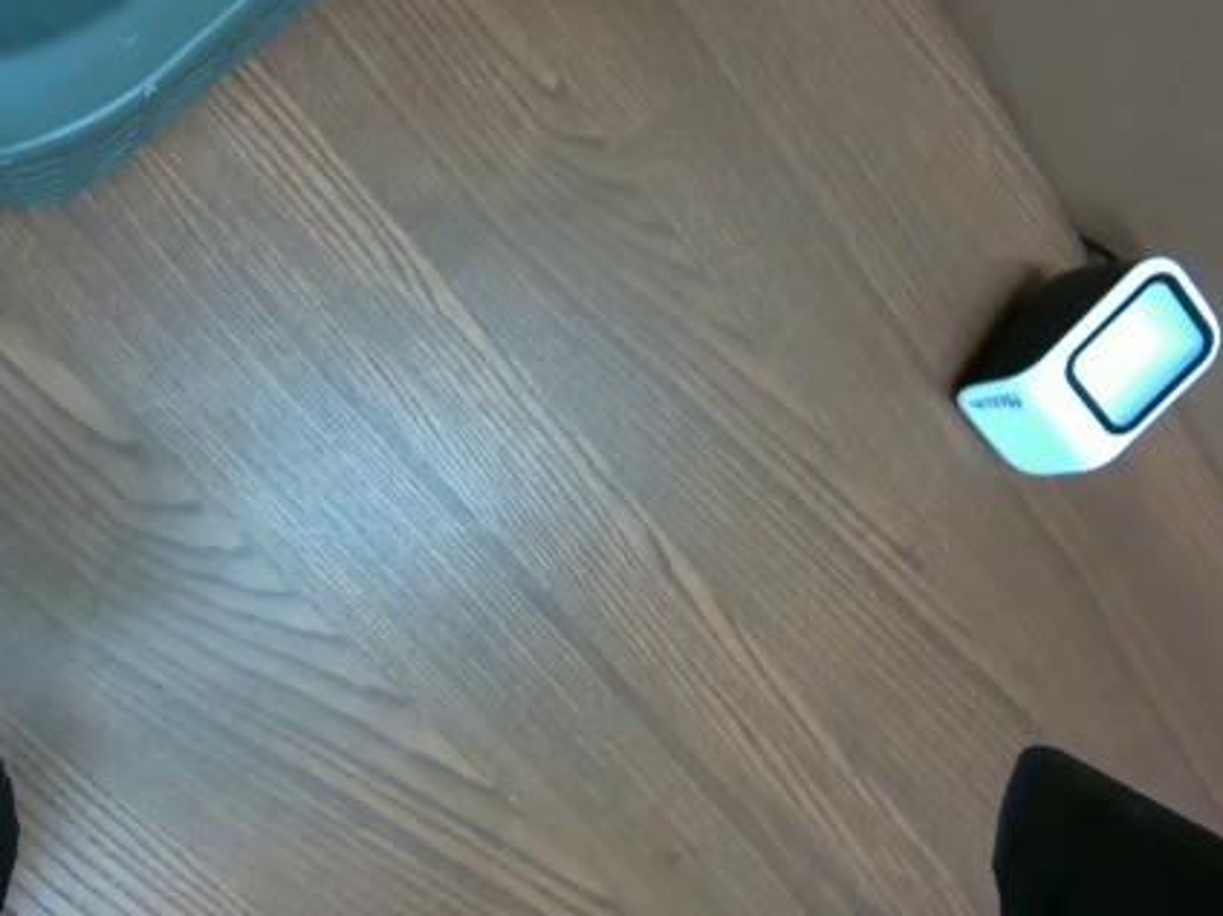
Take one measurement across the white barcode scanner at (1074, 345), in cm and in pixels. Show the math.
Actual span ≈ 11.0 cm
Edges: (1023, 294), (1152, 423)
Apparent span = √((1152 - 1023)² + (423 - 294)²) = 182 px
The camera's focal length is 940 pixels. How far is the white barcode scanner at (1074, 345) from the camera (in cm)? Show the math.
Depth = focal length · actual span / apparent span = 940 · 11.0 / 182 = 56.8 cm
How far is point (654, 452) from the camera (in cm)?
52.2
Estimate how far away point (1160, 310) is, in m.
0.549
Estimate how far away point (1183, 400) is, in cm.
68.4
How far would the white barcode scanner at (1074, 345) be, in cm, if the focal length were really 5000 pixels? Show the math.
Depth = focal length · actual span / apparent span = 5000 · 11.0 / 182 = 302.2 cm
